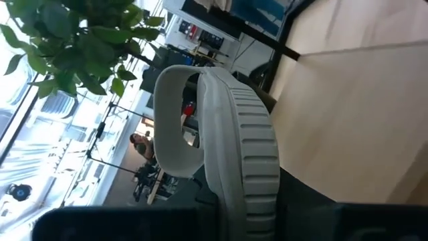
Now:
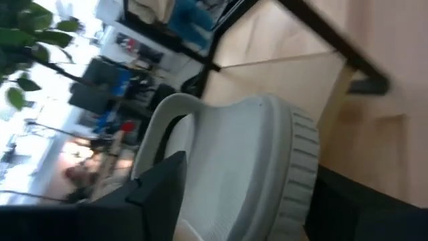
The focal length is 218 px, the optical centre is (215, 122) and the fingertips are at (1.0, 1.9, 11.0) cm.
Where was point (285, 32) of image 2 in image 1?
[379, 11]
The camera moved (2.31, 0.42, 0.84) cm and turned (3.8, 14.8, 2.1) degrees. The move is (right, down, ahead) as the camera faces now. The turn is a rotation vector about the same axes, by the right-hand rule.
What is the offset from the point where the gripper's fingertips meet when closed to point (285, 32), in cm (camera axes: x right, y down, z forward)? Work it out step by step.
Same point in image 1: (379, 11)
Lens distortion: small, but the shift is too small to rely on once the turn is undone
Depth ~ 27.9 cm
Right of the camera ~ 9.0 cm
Down from the camera ~ -11.7 cm
From the fingertips = (right, down, depth) - fingertips = (9.0, -11.7, 27.9) - (1.0, 1.9, 11.0) = (8.0, -13.6, 16.9) cm
If I closed now, would that point be between the fingertips? no
